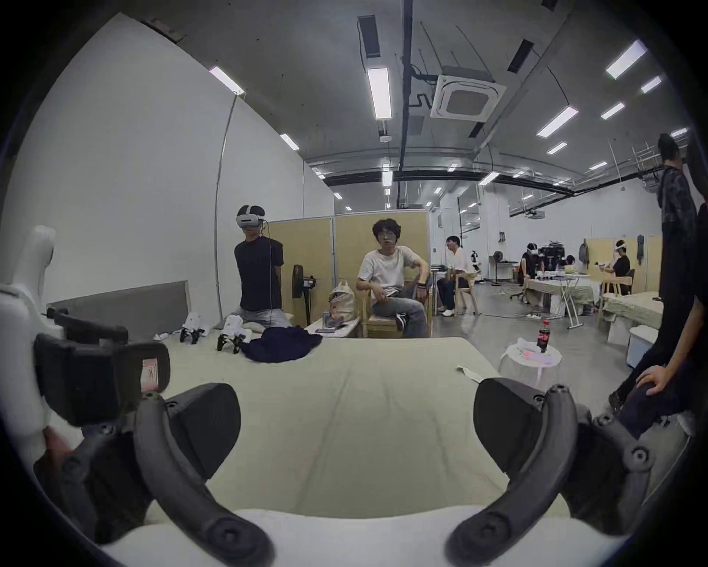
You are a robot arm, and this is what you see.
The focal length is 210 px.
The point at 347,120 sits 5.063 m from the camera.
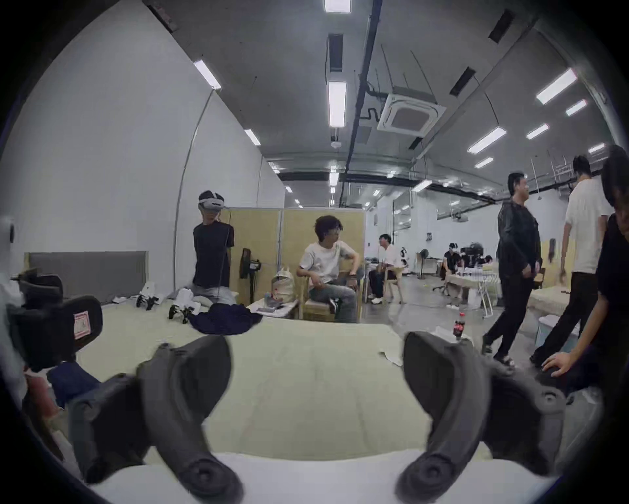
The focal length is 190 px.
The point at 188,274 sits 1.888 m from the camera.
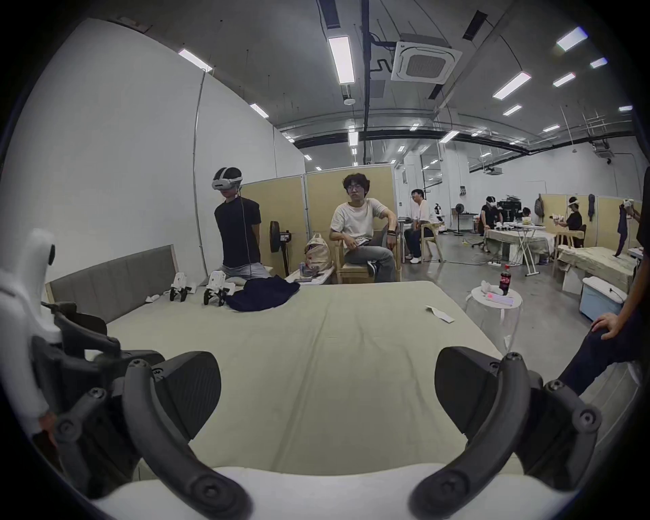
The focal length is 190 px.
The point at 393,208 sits 1.849 m from the camera.
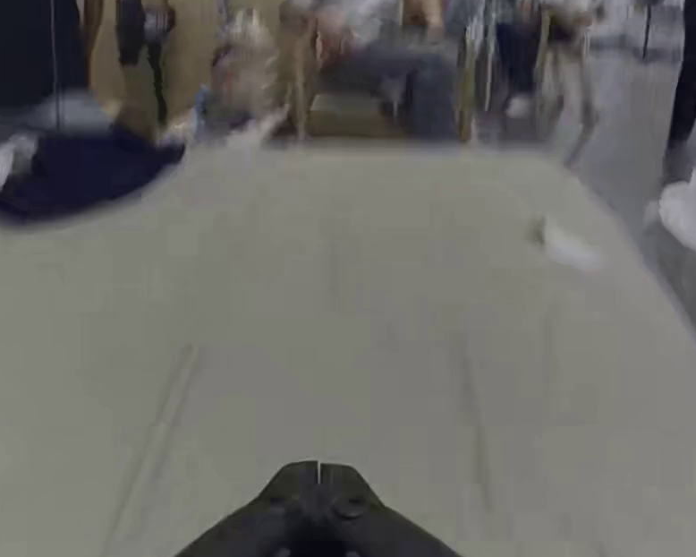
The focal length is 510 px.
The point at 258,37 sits 1.779 m from the camera.
